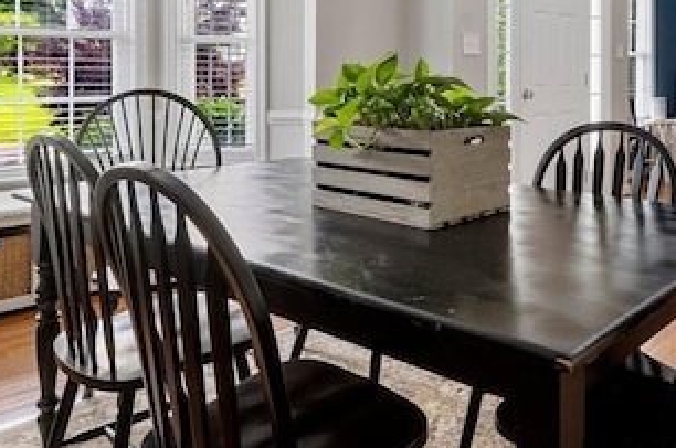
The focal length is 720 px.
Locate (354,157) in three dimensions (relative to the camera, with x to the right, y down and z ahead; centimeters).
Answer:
(5, -17, 181)

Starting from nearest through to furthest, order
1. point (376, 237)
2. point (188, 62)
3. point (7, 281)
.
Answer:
point (376, 237), point (7, 281), point (188, 62)

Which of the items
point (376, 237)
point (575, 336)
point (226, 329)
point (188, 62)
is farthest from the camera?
point (188, 62)

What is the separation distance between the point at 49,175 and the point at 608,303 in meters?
1.27

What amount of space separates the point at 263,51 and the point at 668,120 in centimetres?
471

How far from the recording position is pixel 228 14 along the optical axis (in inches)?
172

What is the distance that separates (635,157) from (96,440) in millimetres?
1898

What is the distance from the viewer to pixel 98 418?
261 cm

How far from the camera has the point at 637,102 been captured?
721 cm

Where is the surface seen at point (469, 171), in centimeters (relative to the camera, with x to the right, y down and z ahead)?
(32, -13, 171)

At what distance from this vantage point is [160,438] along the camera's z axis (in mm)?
1373

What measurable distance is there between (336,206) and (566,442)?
0.98 meters

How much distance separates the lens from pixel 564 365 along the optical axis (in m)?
0.95

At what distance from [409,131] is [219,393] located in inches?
29.3

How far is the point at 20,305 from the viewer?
148 inches

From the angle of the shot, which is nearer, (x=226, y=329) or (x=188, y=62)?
(x=226, y=329)

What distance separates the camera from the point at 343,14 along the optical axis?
414cm

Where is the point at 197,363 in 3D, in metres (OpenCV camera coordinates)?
(-0.21, 0.21, 1.22)

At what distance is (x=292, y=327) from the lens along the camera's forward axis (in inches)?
134

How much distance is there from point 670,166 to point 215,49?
3.08 meters

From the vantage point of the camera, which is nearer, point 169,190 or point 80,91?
point 169,190

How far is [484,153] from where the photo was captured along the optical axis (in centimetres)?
175

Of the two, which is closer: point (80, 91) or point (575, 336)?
point (575, 336)
